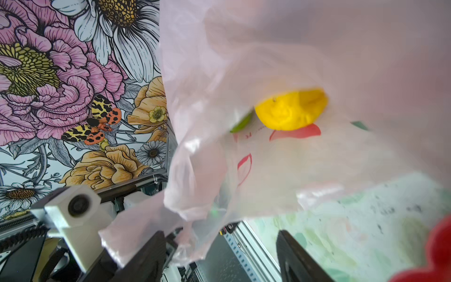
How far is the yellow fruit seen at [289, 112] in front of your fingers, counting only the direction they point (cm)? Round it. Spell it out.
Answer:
nine centimetres
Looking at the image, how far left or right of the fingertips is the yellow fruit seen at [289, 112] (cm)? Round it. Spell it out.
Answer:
right by six centimetres
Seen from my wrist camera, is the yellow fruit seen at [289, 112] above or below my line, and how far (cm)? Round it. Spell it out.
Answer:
up by five centimetres
